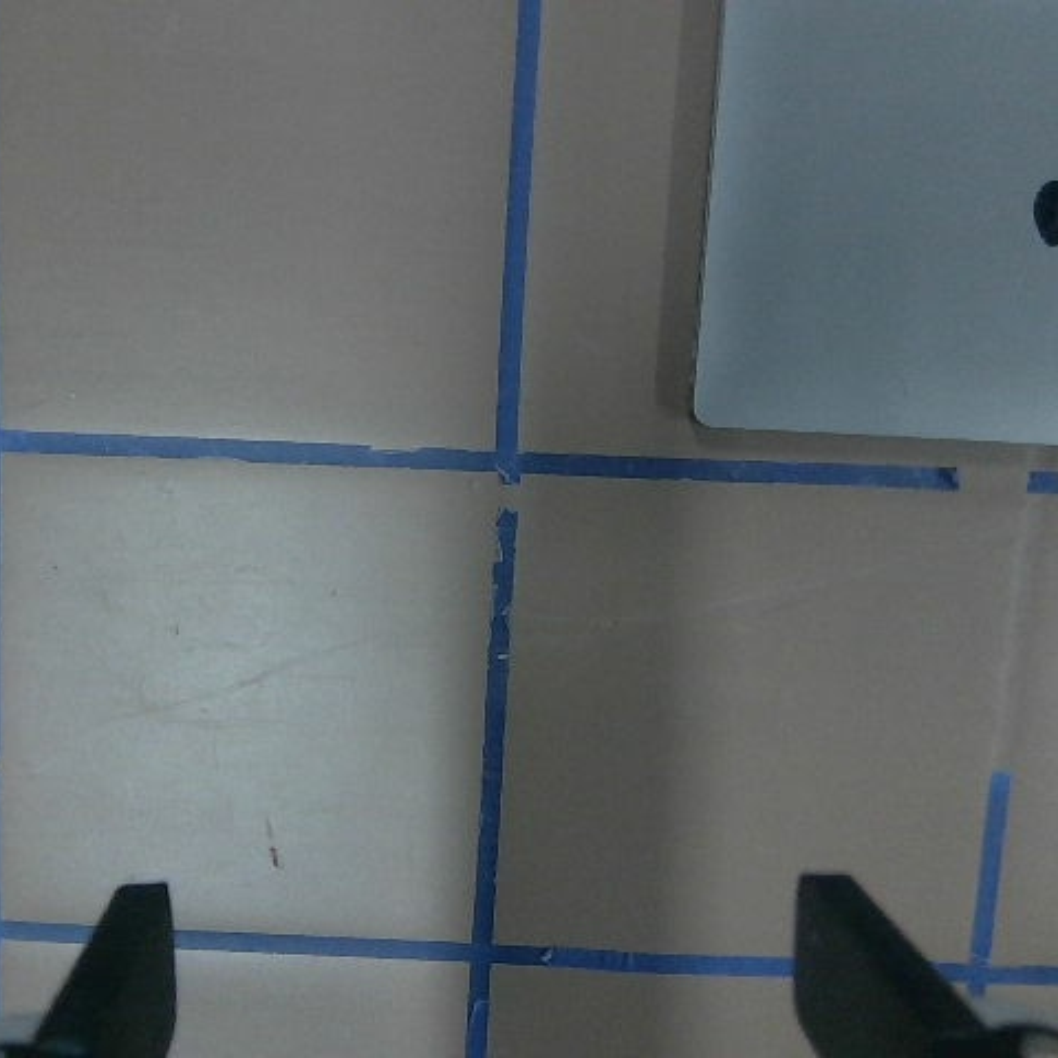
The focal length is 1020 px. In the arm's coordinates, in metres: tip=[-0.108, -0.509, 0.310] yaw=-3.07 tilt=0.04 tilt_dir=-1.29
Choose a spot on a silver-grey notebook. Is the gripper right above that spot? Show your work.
Silver-grey notebook: pixel (900, 223)
Where the gripper would land: (436, 604)
Offset right in the image ≈ 0.205 m
Offset up in the image ≈ 0.167 m
Image right, in the arm's axes = (cos(yaw), sin(yaw)) = (cos(-3.07), sin(-3.07)) = (-0.997, -0.072)
Image up, in the arm's axes = (-sin(yaw), cos(yaw)) = (0.072, -0.997)
Move = offset right × image right + offset up × image up = 0.205 × (-0.997, -0.072) + 0.167 × (0.072, -0.997) = (-0.192, -0.181) m
Goal = tip + move = (-0.108, -0.509) + (-0.192, -0.181) = (-0.300, -0.690) m
Length of the move = √((-0.192)² + (-0.181)²) = 0.264 m
Lined up (within 0.02 m)? 0.264 ≥ 0.02, so no
